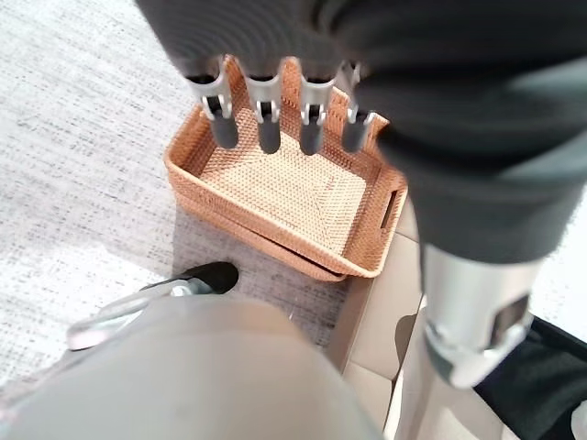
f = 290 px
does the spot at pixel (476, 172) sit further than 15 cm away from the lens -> No
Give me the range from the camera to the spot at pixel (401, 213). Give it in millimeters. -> 567 mm
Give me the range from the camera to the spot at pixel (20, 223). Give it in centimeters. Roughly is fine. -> 57 cm
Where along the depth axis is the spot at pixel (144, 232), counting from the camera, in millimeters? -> 625 mm
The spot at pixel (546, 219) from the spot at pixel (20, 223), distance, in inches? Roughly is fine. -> 31 in
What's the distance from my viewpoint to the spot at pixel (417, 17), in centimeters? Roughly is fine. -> 5 cm
